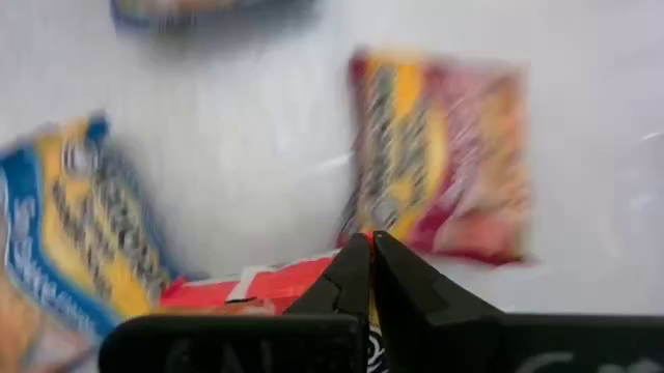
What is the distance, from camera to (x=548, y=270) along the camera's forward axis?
22.3cm

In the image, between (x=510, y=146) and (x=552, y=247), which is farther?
(x=552, y=247)

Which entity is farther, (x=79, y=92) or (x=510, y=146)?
(x=79, y=92)

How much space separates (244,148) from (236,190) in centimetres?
2.8

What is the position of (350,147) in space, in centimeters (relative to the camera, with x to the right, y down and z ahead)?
(1.1, -2.8, 22.6)

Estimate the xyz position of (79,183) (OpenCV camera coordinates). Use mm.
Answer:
(-138, -2, 180)

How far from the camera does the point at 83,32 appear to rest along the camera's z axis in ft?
0.741

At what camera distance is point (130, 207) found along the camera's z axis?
0.603 ft

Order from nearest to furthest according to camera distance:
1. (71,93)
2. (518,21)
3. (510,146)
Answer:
(510,146) < (71,93) < (518,21)

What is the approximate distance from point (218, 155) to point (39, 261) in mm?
108

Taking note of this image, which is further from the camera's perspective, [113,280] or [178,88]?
[178,88]

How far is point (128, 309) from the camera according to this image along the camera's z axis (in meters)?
0.174

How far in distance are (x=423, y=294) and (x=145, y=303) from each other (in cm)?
16.5

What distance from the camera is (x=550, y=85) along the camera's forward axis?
241 millimetres

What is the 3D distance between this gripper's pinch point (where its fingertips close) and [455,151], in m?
0.111

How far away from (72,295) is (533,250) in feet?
0.901

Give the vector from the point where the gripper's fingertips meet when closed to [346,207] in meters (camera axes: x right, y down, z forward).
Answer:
(-0.002, -0.006, 0.112)

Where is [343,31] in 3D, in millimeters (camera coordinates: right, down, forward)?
(7, -112, 238)

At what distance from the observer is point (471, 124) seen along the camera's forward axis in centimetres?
19.8

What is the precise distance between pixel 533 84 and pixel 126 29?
290 millimetres

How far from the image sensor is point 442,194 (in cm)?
19.0

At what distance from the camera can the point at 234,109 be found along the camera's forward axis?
0.740 ft

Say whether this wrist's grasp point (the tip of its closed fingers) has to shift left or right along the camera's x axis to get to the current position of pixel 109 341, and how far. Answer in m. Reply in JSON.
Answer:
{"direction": "left", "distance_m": 0.035}

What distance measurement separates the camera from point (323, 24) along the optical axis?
238 millimetres

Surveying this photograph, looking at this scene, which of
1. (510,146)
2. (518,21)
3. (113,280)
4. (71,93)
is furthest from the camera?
(518,21)

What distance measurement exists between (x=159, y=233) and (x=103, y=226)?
3.5cm

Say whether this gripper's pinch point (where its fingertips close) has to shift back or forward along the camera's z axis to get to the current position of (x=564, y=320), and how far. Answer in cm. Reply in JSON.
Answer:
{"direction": "back", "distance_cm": 7.4}
